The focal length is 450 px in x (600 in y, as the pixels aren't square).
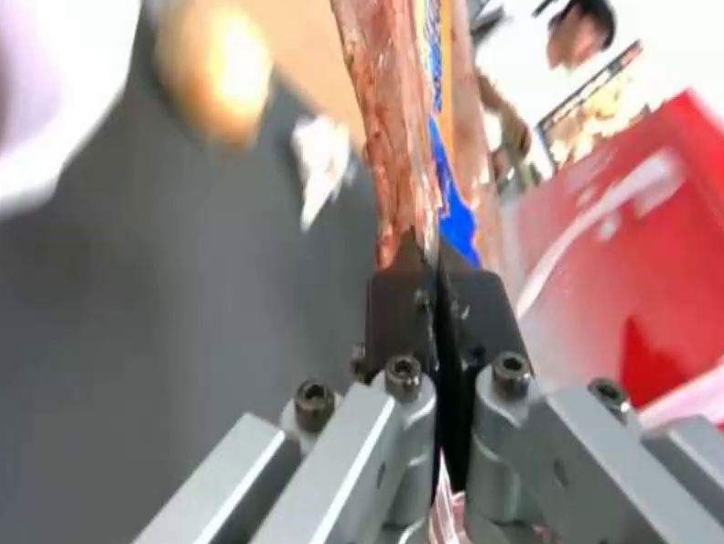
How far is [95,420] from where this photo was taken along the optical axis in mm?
195

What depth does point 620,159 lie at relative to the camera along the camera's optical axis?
0.994ft

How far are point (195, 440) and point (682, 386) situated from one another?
257 mm

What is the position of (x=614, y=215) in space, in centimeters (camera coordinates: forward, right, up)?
(29.0, 17.0, 2.8)

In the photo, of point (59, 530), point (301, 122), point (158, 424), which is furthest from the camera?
point (301, 122)

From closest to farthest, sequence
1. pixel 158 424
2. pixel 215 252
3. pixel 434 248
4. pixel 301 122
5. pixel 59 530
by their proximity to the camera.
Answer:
pixel 434 248 < pixel 59 530 < pixel 158 424 < pixel 215 252 < pixel 301 122

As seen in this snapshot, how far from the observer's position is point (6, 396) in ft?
0.574

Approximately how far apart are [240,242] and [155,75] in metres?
0.099

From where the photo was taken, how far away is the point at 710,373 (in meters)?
0.226

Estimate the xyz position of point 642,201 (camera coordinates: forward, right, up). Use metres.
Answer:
(0.276, 0.181, 0.034)

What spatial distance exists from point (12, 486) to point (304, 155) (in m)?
0.257

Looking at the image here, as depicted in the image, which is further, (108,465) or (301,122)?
(301,122)

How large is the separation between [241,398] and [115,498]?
0.074 m

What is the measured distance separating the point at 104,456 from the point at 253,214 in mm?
158

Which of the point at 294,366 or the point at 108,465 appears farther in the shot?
the point at 294,366

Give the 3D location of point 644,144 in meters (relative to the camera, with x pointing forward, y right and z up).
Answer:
(0.288, 0.190, 0.065)

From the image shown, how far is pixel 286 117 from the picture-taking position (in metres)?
0.411

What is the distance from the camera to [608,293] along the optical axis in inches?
10.99

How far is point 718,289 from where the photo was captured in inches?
9.17

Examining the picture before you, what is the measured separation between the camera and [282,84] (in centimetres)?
43.2

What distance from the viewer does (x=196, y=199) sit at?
0.284 meters

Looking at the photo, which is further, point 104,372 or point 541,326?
point 541,326

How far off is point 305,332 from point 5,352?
6.53 inches
